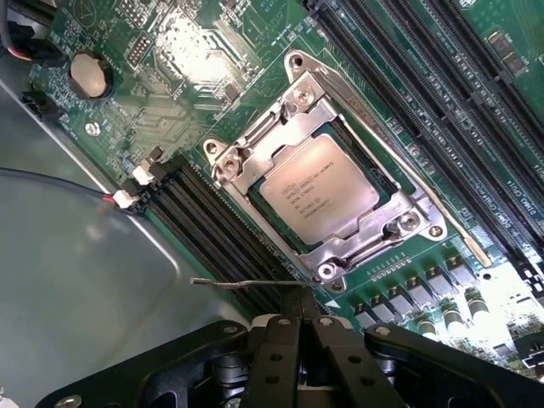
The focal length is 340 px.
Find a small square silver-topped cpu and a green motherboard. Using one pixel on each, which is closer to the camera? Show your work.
Small square silver-topped cpu: pixel (318, 190), depth ≈ 15.0 cm
Green motherboard: pixel (446, 72), depth ≈ 12.2 cm
Depths: 12.2 < 15.0
Closer to the camera: green motherboard
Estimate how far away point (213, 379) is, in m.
0.10
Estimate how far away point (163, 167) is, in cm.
15.8
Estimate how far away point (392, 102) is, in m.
0.13
